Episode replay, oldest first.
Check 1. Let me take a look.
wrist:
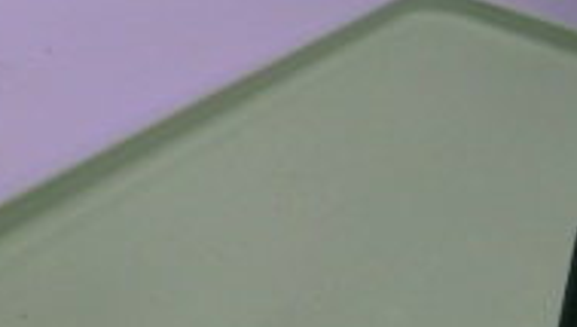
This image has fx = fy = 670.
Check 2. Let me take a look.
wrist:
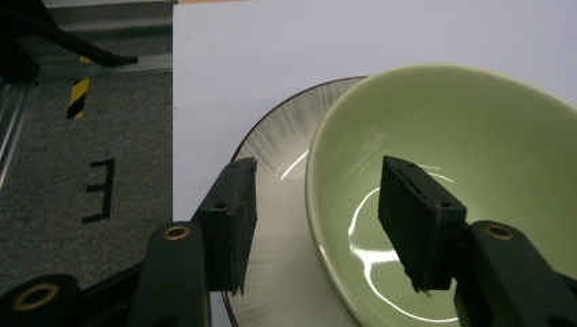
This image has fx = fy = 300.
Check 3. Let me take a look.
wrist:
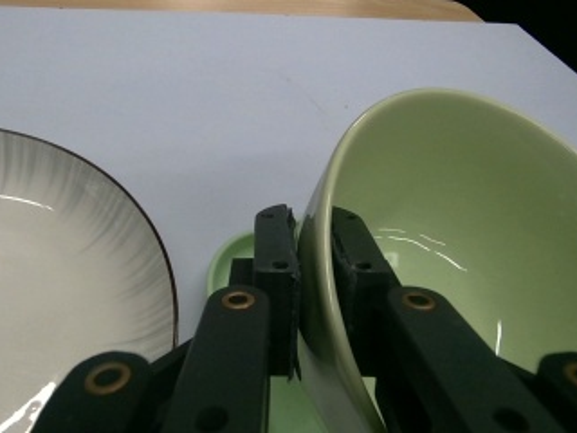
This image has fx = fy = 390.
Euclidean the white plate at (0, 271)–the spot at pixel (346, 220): 152 mm
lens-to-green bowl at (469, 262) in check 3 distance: 136 mm
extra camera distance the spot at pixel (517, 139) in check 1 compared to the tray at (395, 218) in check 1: 59 mm
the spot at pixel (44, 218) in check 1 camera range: 210 mm
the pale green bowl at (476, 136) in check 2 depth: 139 mm
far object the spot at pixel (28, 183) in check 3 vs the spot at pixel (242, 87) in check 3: the spot at pixel (242, 87) in check 3
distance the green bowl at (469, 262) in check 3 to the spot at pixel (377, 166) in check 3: 48 mm
